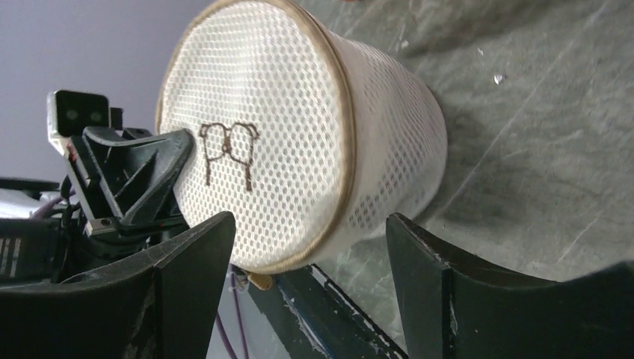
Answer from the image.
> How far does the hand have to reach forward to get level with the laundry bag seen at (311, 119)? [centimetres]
approx. 3.6 centimetres
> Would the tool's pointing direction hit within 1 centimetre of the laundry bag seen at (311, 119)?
no
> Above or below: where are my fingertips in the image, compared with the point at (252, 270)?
above
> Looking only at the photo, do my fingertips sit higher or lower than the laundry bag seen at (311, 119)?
lower
